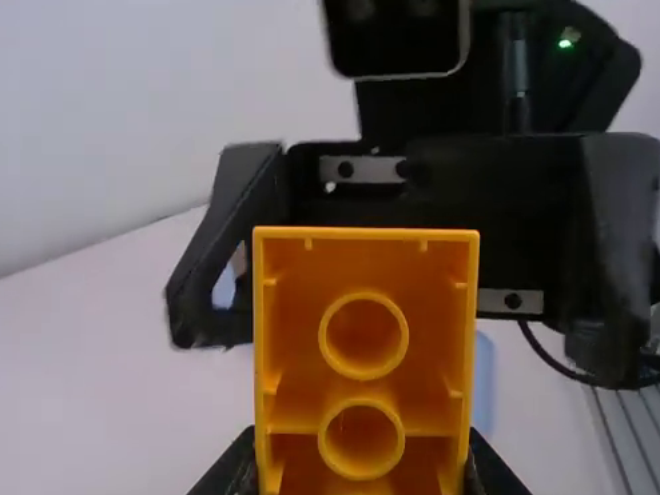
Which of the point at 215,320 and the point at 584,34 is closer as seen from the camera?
the point at 215,320

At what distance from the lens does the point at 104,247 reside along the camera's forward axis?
66.1 centimetres

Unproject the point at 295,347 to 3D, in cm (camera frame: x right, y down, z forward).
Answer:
(-0.6, 1.7, 8.7)

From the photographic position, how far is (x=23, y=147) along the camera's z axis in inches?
20.81

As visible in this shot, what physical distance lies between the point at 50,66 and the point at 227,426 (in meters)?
0.386

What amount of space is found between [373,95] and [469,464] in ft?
0.435

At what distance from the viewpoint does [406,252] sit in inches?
3.14

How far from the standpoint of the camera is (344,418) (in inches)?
3.47

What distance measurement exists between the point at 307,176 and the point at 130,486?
0.293m

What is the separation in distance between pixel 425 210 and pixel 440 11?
0.187ft

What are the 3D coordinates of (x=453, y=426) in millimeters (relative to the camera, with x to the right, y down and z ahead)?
(19, 28, 80)

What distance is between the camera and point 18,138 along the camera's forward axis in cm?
51.8

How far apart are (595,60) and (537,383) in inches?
22.92

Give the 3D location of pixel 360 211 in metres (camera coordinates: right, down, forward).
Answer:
(0.010, -0.012, 0.177)

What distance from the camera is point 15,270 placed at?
57.8cm

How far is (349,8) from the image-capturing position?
0.493 ft

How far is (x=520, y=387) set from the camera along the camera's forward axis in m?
0.675

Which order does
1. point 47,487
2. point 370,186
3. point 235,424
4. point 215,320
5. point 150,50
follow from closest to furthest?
point 215,320 → point 370,186 → point 47,487 → point 235,424 → point 150,50

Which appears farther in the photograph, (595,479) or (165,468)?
(595,479)

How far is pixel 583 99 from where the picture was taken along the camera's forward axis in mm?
220

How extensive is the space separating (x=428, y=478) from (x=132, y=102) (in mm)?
653

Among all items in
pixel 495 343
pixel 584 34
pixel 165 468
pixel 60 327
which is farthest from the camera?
pixel 495 343
